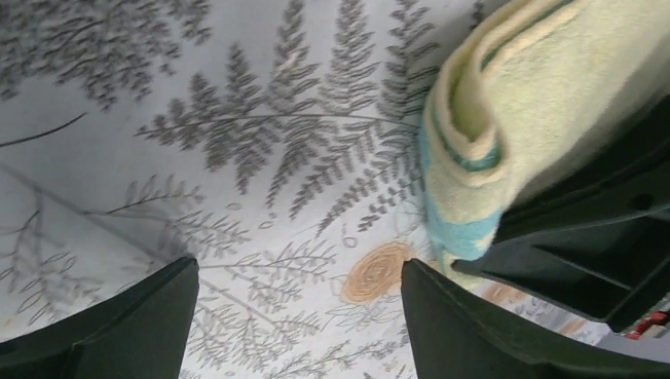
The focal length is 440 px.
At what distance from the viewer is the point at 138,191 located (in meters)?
0.12

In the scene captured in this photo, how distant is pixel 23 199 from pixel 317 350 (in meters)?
0.17

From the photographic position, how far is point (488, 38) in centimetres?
14.5

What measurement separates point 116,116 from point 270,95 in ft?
0.14

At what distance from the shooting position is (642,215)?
0.19 m

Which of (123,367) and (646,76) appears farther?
(646,76)

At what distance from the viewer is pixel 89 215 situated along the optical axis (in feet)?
0.38

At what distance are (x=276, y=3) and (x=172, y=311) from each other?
3.35 inches

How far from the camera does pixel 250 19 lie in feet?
0.36

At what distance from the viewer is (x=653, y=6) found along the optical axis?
0.17 m

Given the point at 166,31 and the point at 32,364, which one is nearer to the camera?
the point at 32,364

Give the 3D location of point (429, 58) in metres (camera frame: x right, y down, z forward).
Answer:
(0.031, -0.043, 0.150)

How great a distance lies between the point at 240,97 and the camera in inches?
4.75

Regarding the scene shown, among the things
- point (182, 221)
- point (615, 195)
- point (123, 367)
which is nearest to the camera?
point (123, 367)

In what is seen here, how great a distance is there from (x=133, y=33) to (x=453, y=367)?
10.2 cm

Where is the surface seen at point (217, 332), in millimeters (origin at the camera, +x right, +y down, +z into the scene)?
(-48, 59, 176)

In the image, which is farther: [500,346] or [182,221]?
[182,221]

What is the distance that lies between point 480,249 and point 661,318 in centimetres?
9.2

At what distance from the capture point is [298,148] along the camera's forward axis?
0.467ft

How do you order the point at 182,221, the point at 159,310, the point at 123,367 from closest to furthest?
the point at 123,367 < the point at 159,310 < the point at 182,221

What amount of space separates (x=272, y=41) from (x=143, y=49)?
0.03 m

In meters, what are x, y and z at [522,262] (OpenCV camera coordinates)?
(0.089, 0.035, 0.215)

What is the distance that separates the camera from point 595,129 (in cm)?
20.6
